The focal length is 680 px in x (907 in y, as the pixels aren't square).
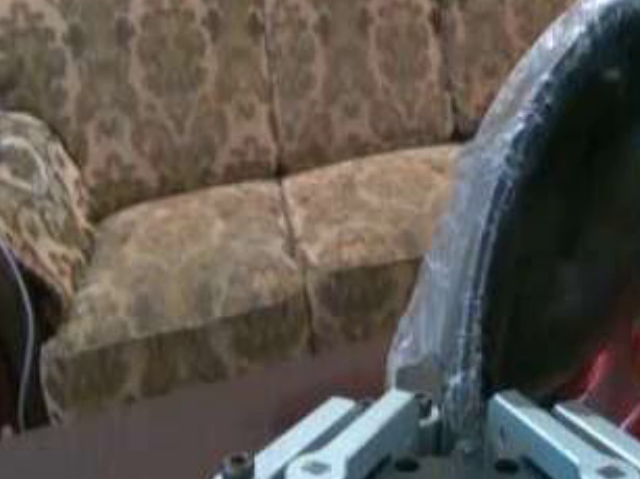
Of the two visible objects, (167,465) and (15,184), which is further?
(15,184)

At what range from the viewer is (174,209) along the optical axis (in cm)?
186.9

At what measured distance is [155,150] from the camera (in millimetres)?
1952

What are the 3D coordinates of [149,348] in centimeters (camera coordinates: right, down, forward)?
(-34.0, 16.2, 145.2)

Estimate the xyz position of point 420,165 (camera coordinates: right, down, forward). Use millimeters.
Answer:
(281, -156, 1873)

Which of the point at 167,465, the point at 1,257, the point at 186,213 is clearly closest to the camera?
the point at 167,465

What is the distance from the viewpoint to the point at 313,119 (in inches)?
78.75

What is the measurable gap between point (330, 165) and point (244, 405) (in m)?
1.037

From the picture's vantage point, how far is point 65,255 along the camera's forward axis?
5.378 feet

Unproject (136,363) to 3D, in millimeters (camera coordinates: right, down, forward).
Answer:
(-365, 184, 1455)

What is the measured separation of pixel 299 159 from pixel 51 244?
0.694m

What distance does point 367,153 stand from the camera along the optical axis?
2.015 meters

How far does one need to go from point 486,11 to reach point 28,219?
4.340ft

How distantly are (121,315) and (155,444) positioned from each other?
0.514 metres

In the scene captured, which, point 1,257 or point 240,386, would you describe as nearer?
point 240,386

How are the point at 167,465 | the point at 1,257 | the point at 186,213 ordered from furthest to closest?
the point at 186,213
the point at 1,257
the point at 167,465

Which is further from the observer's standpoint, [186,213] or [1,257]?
[186,213]

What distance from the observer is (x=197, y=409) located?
104.1 cm

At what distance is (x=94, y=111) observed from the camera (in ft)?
6.320

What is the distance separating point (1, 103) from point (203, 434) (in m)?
1.243

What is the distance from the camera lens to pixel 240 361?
148.7 centimetres

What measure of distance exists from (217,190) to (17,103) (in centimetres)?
55.3

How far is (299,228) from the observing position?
165.8cm
